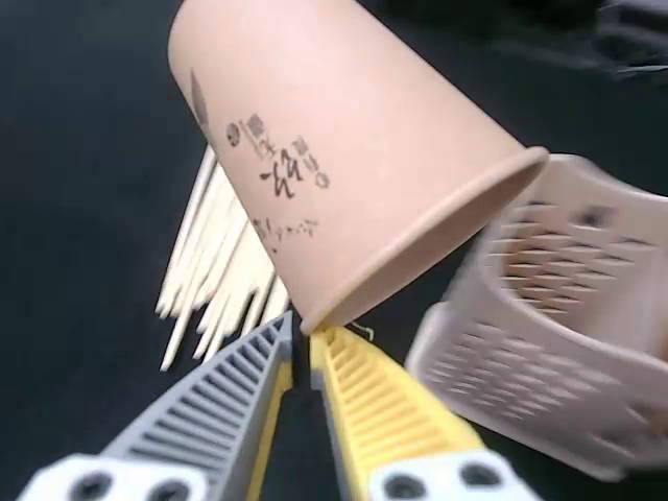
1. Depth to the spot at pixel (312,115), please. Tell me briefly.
Approximately 4.3in.
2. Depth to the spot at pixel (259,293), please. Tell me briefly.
Approximately 13.9in.
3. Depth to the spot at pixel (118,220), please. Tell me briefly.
Approximately 15.1in.
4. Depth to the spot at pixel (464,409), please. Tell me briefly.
Approximately 12.0in.
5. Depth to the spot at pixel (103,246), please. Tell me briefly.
Approximately 14.6in.
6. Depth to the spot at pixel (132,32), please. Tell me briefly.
Approximately 19.9in.
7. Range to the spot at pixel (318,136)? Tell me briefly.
4.2in or so.
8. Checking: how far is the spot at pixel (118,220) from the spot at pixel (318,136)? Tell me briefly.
My estimate is 12.7in.
